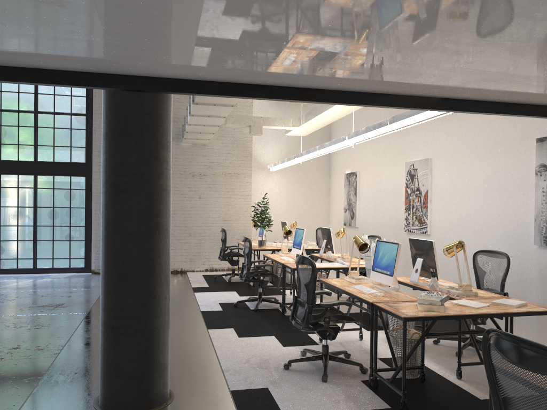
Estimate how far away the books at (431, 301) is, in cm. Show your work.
Opposite edges: (417, 299), (448, 299)
Real size ≈ 25.9 cm
Size in the image = 448 - 417 = 31 px
Focal length ≈ 470 px
Depth = focal length · real size / size in the image = 470 · 25.9 / 31 = 392.7 cm
